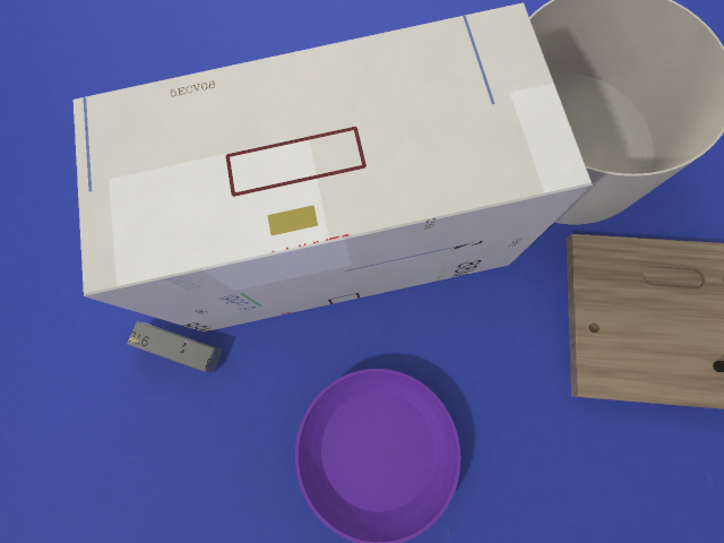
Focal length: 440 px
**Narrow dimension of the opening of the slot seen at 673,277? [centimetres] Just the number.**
1.3

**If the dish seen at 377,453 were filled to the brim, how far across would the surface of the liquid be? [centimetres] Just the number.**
9.0

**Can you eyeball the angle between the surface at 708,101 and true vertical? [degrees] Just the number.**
0

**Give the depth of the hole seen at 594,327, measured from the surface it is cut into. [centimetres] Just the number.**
0.4

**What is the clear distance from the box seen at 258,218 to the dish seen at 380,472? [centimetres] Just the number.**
4.7

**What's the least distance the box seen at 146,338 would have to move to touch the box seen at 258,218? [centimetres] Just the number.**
0.7

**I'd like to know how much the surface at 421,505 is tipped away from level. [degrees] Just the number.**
47

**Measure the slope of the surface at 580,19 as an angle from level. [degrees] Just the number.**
90

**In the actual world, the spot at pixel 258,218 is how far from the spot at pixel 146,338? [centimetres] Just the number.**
15.1

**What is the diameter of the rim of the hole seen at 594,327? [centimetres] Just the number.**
0.6

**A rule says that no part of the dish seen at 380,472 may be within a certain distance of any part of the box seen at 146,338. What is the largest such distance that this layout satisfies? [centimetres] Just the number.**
6.7

